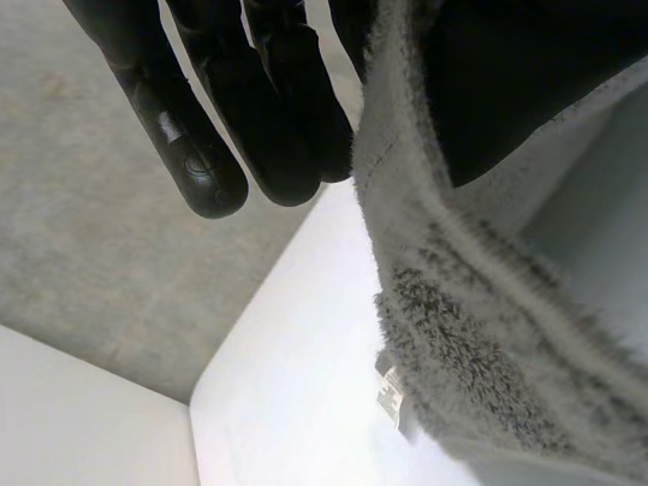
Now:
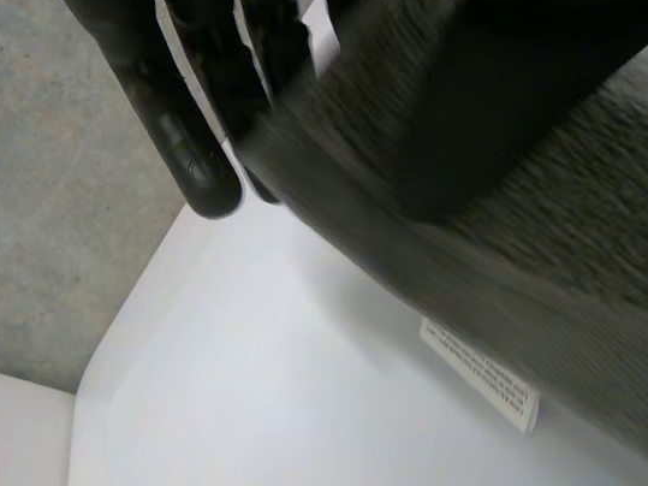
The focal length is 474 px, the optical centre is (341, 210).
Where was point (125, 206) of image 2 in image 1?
[228, 276]
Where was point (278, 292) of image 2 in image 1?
[336, 346]
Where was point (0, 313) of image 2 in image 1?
[145, 346]
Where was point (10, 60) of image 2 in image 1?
[168, 184]
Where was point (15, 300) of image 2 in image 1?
[154, 337]
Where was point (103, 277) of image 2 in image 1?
[210, 324]
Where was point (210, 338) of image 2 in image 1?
[293, 372]
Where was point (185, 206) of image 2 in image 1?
[267, 277]
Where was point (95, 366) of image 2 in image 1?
[204, 386]
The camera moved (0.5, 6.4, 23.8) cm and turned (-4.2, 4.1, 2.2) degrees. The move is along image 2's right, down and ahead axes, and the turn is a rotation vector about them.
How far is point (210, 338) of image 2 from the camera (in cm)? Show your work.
In image 1: (293, 372)
Lens distortion: small
Corrected for the turn = (293, 372) rotated by (4.2, -4.1, -2.2) degrees = (265, 338)
Parallax in x = 265 - 210 = 55 px
Pixels from centre = 265 - 341 = -76 px
Depth = (focal length · move right - pixels from centre · move ahead) / parallax = (474 · 0.5 - (-76) · 23.8) / 55 = (237 - (-1808.8)) / 55 = 2045.8 / 55 = 37.2 cm
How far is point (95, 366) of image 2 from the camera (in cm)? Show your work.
In image 1: (204, 386)
Lens distortion: small
Corrected for the turn = (204, 386) rotated by (4.2, -4.1, -2.2) degrees = (177, 357)
Parallax in x = 177 - 95 = 82 px
Pixels from centre = 177 - 341 = -164 px
Depth = (focal length · move right - pixels from centre · move ahead) / parallax = (474 · 0.5 - (-164) · 23.8) / 82 = (237 - (-3903.2)) / 82 = 4140.2 / 82 = 50.5 cm
